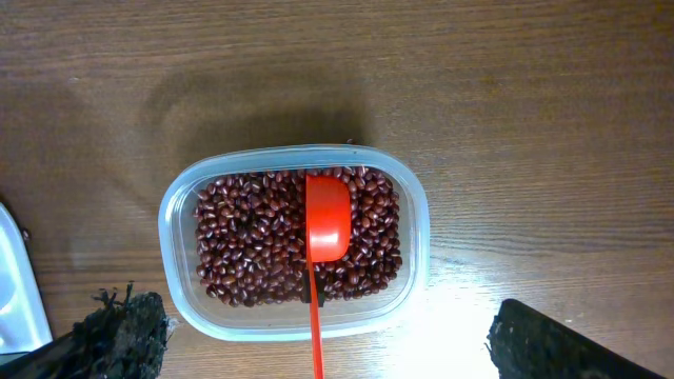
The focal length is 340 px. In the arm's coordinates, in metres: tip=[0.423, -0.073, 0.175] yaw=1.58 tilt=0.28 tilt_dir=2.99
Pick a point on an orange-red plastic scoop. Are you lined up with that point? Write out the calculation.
Orange-red plastic scoop: pixel (329, 201)
Spot straight below the gripper: (326, 217)
Offset right in the image ≈ 0.002 m
Offset up in the image ≈ 0.009 m
Image right, in the arm's axes = (cos(yaw), sin(yaw)) = (cos(1.58), sin(1.58)) = (-0.009, 1.000)
Image up, in the arm's axes = (-sin(yaw), cos(yaw)) = (-1.000, -0.009)
Move = offset right * image right + offset up * image up = 0.002 * (-0.009, 1.000) + 0.009 * (-1.000, -0.009) = (-0.009, 0.002) m
Goal = tip + move = (0.423, -0.073) + (-0.009, 0.002) = (0.414, -0.071) m
Length of the move = sqrt((-0.009)^2 + 0.002^2) = 0.009 m
Lined up (within 0.02 m)? 0.009 < 0.02, so yes
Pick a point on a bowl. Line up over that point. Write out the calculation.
Bowl: pixel (275, 321)
Spot straight below the gripper: (326, 217)
Offset right in the image ≈ -0.034 m
Offset up in the image ≈ -0.074 m
Image right, in the arm's axes = (cos(yaw), sin(yaw)) = (cos(1.58), sin(1.58)) = (-0.009, 1.000)
Image up, in the arm's axes = (-sin(yaw), cos(yaw)) = (-1.000, -0.009)
Move = offset right * image right + offset up * image up = -0.034 * (-0.009, 1.000) + (-0.074) * (-1.000, -0.009) = (0.074, -0.033) m
Goal = tip + move = (0.423, -0.073) + (0.074, -0.033) = (0.497, -0.106) m
Length of the move = sqrt(0.074^2 + (-0.033)^2) = 0.081 m
Lined up before the move (within 0.02 m)? 0.081 >= 0.02, so no
